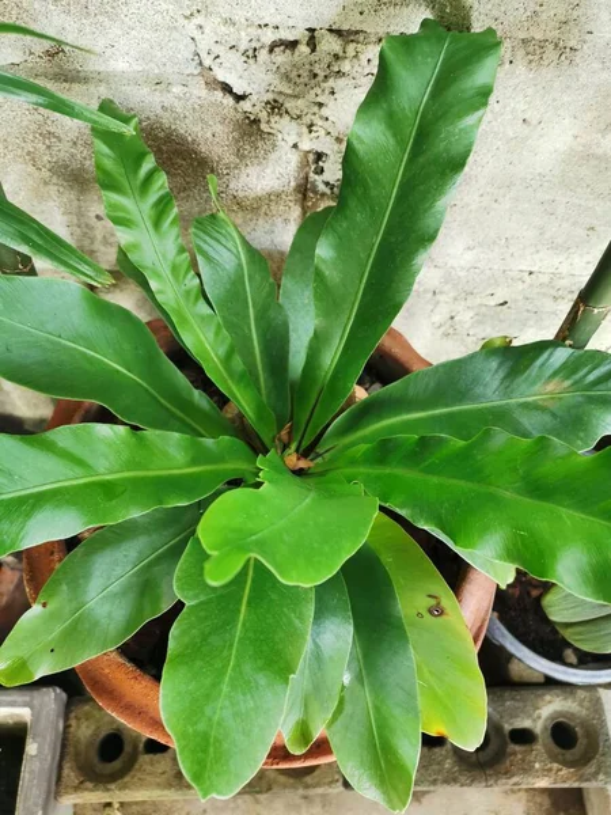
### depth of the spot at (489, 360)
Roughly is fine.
The distance between the lens and the spot at (489, 360) is 64 centimetres.

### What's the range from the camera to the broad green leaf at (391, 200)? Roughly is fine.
From the look of it, the broad green leaf at (391, 200) is 62 centimetres from the camera.

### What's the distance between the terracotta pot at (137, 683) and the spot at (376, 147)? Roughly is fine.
The distance of the terracotta pot at (137, 683) from the spot at (376, 147) is about 37 centimetres.

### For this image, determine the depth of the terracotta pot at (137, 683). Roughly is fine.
Looking through the camera, the terracotta pot at (137, 683) is about 66 centimetres away.

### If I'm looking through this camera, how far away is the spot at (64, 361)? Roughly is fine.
The estimated depth of the spot at (64, 361) from the camera is 61 centimetres.

